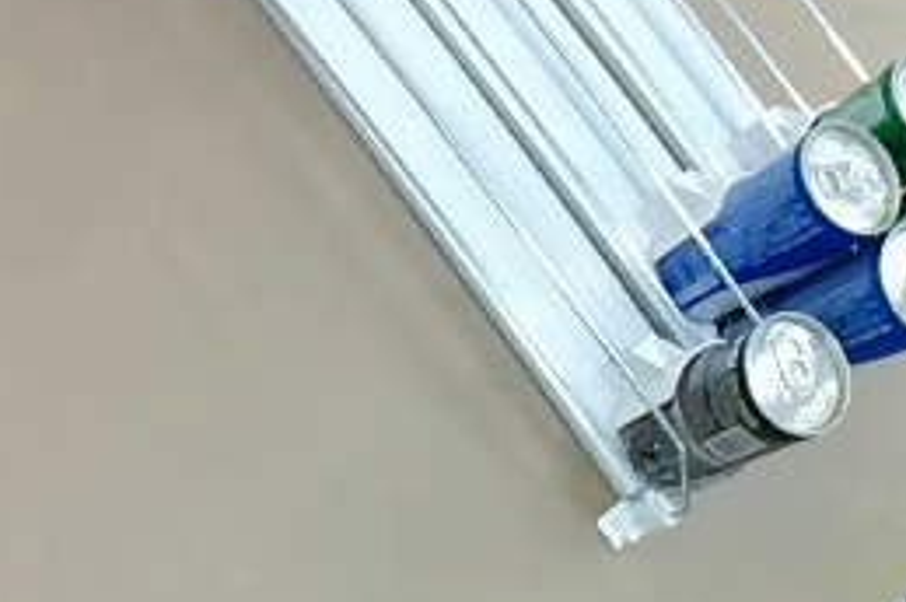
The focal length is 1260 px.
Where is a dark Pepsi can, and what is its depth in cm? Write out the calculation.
Location: (900, 292)
Edge pixels: (853, 257), (903, 349)
Size in pixels = sqrt((903 - 853)**2 + (349 - 257)**2) = 105 px
Actual size ~ 4.5 cm
Depth = focal length * actual size / size in pixels = 1260 * 4.5 / 105 = 54.0 cm
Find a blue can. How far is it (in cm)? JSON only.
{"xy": [830, 194], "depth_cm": 50.3}
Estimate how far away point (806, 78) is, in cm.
69.3
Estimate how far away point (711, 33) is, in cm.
67.6
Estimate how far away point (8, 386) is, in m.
0.53
